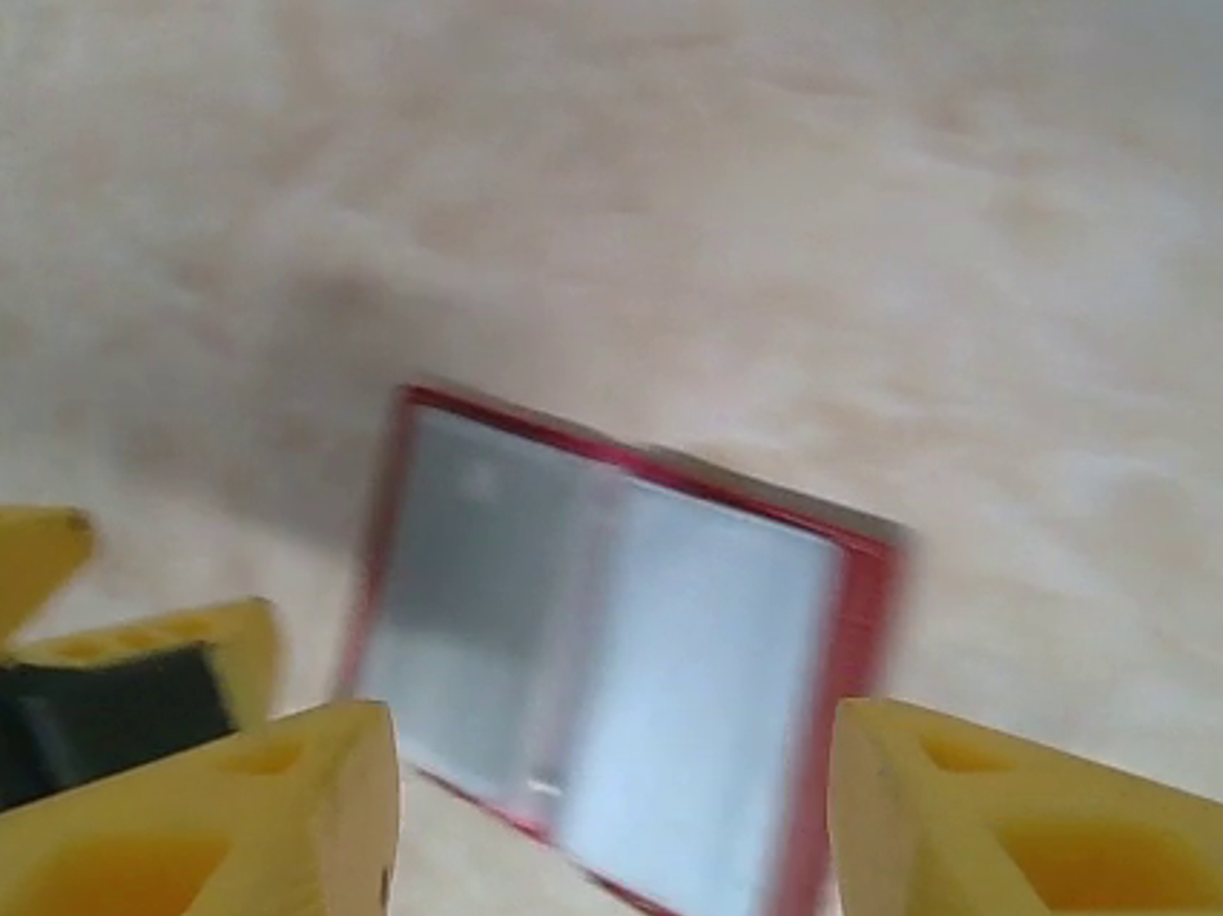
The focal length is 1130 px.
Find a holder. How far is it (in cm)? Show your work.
Position in the image: (607, 676)
Edges: (553, 846), (667, 452)
Size in pixels = √((667 − 553)² + (846 − 452)²) = 410 px
Real size ≈ 10.5 cm
Depth = focal length × real size / size in pixels = 1130 × 10.5 / 410 = 28.9 cm
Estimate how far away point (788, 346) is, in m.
0.27
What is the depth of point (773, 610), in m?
0.26
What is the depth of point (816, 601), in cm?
25.4
